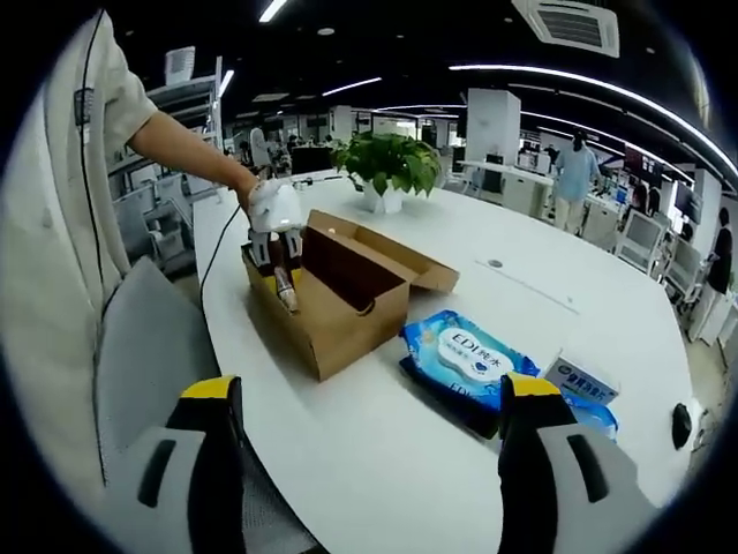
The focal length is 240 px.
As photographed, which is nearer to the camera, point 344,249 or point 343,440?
point 343,440

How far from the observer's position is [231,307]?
40.7 cm

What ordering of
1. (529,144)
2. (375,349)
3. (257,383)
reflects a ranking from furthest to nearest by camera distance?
(529,144) > (375,349) > (257,383)

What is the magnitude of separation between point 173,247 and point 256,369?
238.6 centimetres

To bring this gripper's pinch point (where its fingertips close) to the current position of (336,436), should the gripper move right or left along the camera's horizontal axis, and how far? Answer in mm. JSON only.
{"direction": "left", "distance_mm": 49}

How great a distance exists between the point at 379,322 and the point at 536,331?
0.28 m

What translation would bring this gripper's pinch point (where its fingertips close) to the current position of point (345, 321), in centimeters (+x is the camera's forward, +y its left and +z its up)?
(13.7, 3.9, 0.1)

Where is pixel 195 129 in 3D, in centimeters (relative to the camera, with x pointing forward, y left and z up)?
(225.4, 239.8, 195.6)

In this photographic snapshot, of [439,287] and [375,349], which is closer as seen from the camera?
[375,349]

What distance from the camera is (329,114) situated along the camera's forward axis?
17.766 feet

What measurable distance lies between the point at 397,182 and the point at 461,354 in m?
0.59

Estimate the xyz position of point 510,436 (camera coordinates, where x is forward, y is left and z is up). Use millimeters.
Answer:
(61, -50, -59)

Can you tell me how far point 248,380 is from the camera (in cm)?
27.7

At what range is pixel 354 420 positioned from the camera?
0.788 feet

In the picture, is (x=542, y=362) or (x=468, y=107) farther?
(x=468, y=107)

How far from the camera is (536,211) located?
2.72 m

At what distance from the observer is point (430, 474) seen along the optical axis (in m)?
0.18

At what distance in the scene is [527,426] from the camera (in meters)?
0.06

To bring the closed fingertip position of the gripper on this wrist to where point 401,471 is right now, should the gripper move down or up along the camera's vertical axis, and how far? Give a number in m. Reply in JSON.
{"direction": "down", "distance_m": 0.149}

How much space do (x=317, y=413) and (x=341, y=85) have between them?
6.46 m

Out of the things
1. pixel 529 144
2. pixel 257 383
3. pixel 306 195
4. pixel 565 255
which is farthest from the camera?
pixel 529 144

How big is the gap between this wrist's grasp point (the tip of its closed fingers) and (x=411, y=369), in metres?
0.17

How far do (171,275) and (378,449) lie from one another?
8.545 ft

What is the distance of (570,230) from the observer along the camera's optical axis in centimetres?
201.1

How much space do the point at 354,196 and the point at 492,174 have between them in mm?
4354

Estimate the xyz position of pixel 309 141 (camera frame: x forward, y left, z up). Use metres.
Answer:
(5.442, 1.549, 3.345)

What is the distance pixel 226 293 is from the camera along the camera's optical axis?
44.3 centimetres
